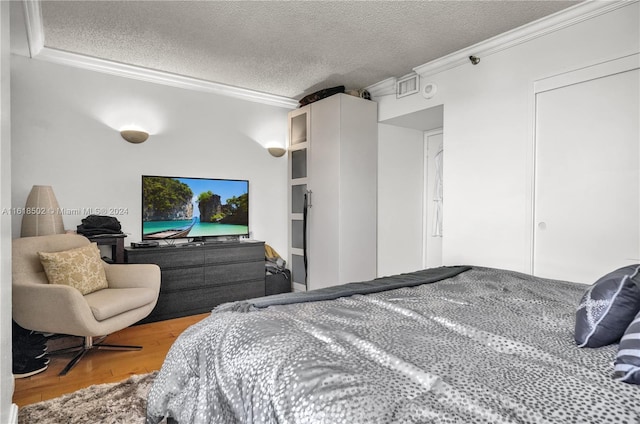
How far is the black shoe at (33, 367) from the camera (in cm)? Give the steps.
Edges: (12, 368), (48, 366)
Actual size parallel to the image plane ≈ 24.2 cm
Apparent size = √((48 − 12)² + (368 − 366)²) = 36 px
Focal length ≈ 350 px
Depth = focal length × actual size / apparent size = 350 × 24.2 / 36 = 235.3 cm
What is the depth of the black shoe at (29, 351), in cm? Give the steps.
Edges: (12, 351), (46, 351)
Actual size parallel to the image plane ≈ 23.3 cm
Apparent size = 46 − 12 = 34 px
Depth = focal length × actual size / apparent size = 350 × 23.3 / 34 = 239.9 cm
